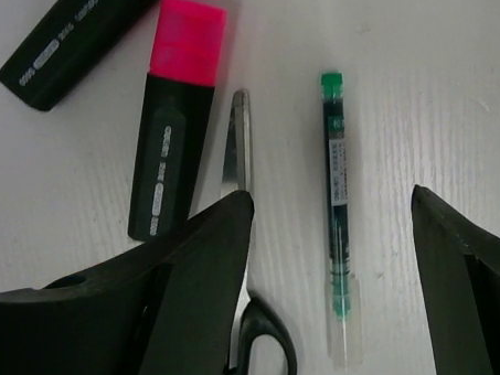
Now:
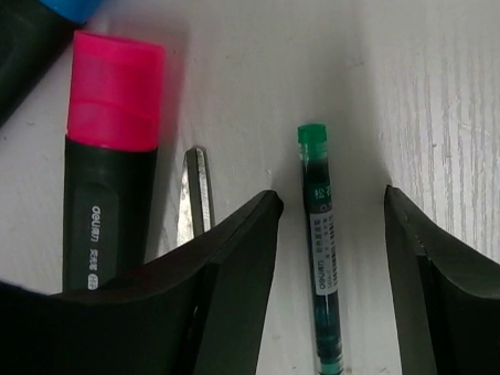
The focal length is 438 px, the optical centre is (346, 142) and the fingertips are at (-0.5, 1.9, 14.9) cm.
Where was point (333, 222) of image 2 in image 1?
[346, 147]
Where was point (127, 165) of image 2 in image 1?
[193, 96]
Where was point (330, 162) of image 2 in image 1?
[344, 100]
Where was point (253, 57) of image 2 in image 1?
[288, 22]
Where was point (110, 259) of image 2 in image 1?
[175, 171]
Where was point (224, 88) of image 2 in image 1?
[266, 43]
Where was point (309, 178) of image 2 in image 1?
[329, 112]
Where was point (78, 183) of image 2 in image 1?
[155, 109]
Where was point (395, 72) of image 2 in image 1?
[393, 37]
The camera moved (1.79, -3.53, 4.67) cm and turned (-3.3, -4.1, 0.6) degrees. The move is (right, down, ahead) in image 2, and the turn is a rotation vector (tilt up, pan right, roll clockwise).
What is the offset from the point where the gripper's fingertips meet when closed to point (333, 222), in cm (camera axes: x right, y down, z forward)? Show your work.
Match in image 1: (346, 147)
Lens distortion: small
Without the rotation = (346, 147) rotated by (3.3, 4.1, -0.6) degrees = (377, 122)
Parallax in y = 122 - 222 = -100 px
Pixels from centre = 122 - 142 = -20 px
Depth = (focal length × move down - pixels from centre × move ahead) / parallax = (438 × (-3.53) - (-20) × 4.67) / (-100) = (-1546.14 - (-93.4)) / (-100) = -1452.74 / (-100) = 14.5 cm
Right of the camera = (x - centre x) × depth / focal length = (333 - 346) × 14.5 / 438 = -0.4 cm
Down from the camera = (y - centre y) × depth / focal length = (222 - 142) × 14.5 / 438 = 2.6 cm
Offset = (right, down, depth) - fingertips = (-0.4, 2.6, 14.5) - (-0.5, 1.9, 14.9) = (0.1, 0.7, -0.4) cm
Between the fingers? yes
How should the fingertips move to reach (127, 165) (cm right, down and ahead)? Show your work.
Match in image 1: (193, 96)
Lens distortion: small
Without the rotation = (193, 96) rotated by (3.3, 4.1, -0.6) degrees = (226, 73)
Parallax in x = 226 - 127 = 99 px
Pixels from centre = 226 - 346 = -120 px
Depth = (focal length × move right - pixels from centre × move ahead) / parallax = (438 × 1.79 - (-120) × 4.67) / 99 = (784.02 - (-560.4)) / 99 = 1344.42 / 99 = 13.6 cm
Right of the camera = (x - centre x) × depth / focal length = (127 - 346) × 13.6 / 438 = -6.8 cm
Down from the camera = (y - centre y) × depth / focal length = (165 - 142) × 13.6 / 438 = 0.7 cm
Offset = (right, down, depth) - fingertips = (-6.8, 0.7, 13.6) - (-0.5, 1.9, 14.9) = (-6.3, -1.2, -1.3) cm
Between the fingers? no
